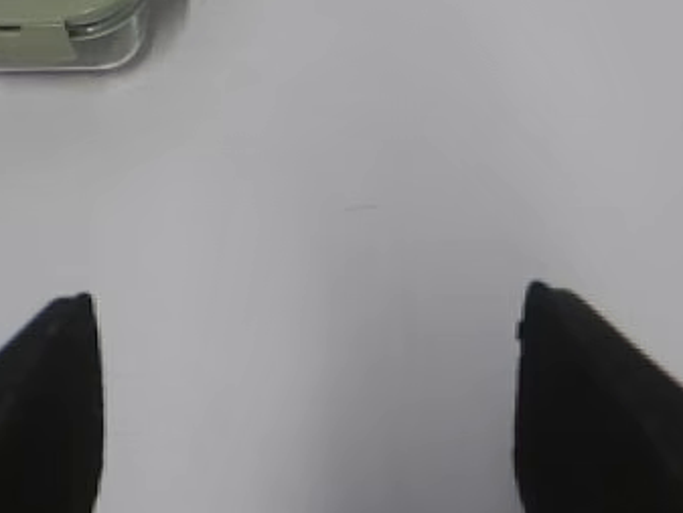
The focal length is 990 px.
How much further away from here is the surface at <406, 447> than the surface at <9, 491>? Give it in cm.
25.9
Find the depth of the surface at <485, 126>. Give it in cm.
40.9
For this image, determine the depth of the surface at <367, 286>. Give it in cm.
37.7
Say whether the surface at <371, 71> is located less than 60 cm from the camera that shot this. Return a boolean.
True
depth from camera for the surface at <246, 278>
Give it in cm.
38.3
